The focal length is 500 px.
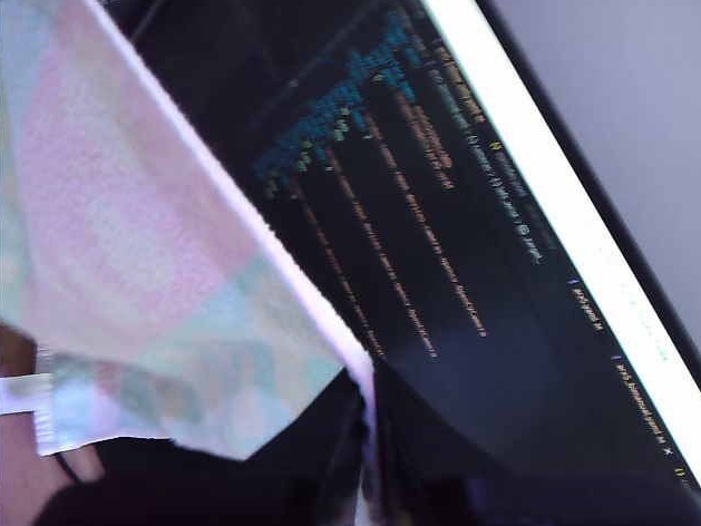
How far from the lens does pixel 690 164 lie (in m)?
0.230

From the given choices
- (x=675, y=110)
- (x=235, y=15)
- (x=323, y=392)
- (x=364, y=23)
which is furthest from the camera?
(x=235, y=15)

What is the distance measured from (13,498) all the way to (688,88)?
501 mm

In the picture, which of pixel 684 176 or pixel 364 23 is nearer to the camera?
pixel 684 176

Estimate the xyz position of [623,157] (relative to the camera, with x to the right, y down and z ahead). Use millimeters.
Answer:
(131, -50, 241)

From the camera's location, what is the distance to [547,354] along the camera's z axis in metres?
0.245

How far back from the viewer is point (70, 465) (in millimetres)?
413

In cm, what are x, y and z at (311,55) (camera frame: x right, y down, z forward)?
(-2.3, -12.2, 30.0)

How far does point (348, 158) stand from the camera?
0.294 metres

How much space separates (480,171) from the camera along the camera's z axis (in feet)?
0.826

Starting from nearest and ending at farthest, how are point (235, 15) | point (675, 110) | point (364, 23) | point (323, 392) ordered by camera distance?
1. point (323, 392)
2. point (675, 110)
3. point (364, 23)
4. point (235, 15)

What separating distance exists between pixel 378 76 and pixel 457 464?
238 mm

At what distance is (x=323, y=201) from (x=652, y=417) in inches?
7.97

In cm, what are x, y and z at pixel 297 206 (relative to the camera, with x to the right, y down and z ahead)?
(-3.4, -3.5, 31.7)

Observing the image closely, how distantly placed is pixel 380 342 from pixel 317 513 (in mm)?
225

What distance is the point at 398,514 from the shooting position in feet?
0.307

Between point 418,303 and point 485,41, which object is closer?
point 485,41

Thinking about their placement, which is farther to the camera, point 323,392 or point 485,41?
point 485,41

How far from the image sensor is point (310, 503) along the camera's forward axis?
67 millimetres

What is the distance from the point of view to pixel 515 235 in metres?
0.246

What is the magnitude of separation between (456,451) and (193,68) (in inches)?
13.46

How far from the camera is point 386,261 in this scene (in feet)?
0.944

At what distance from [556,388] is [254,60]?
26.2 centimetres
